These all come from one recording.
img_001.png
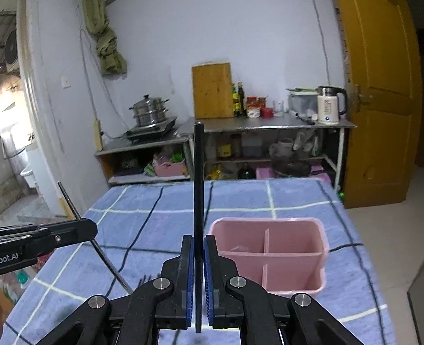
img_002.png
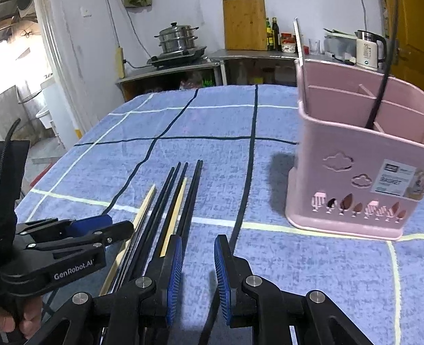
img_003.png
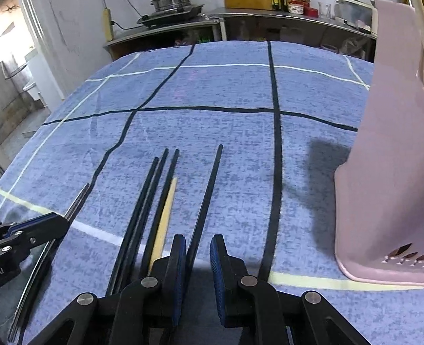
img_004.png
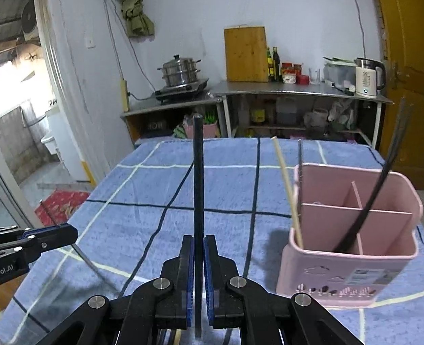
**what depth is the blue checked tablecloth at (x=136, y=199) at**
0.43 meters

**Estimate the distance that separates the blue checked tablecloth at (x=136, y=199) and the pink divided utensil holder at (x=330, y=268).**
0.39 meters

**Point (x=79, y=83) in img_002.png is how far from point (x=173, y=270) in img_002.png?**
1.36 meters

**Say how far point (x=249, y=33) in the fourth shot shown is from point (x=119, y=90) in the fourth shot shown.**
1.02 meters

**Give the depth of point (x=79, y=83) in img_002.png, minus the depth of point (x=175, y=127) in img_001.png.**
-0.57 meters

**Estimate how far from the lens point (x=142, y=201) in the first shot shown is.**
0.62 meters

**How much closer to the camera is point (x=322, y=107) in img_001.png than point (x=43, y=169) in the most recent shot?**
1.49 meters

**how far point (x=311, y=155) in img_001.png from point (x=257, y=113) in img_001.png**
0.53 meters

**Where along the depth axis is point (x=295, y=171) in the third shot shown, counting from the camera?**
0.16 meters

